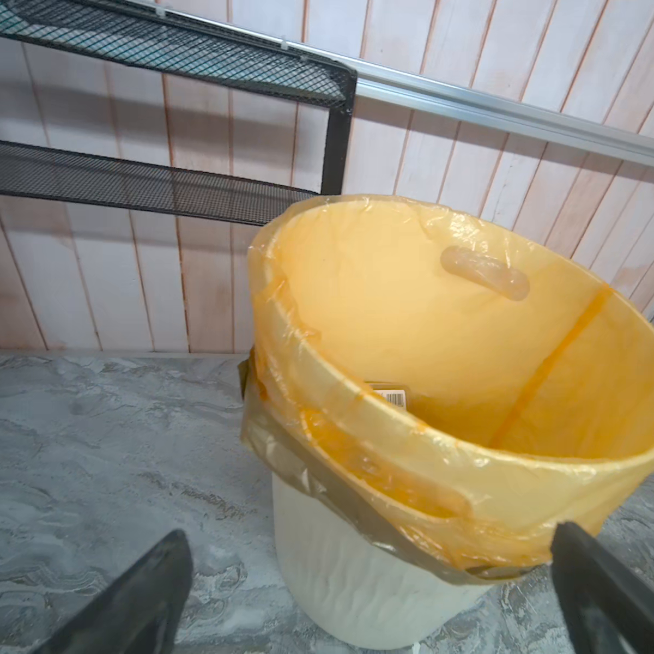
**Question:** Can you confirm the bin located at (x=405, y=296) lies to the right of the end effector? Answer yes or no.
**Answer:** Yes.

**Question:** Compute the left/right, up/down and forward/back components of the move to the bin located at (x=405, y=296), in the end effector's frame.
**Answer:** Right by 1.6 inches, down by 1.8 inches, forward by 11.5 inches.

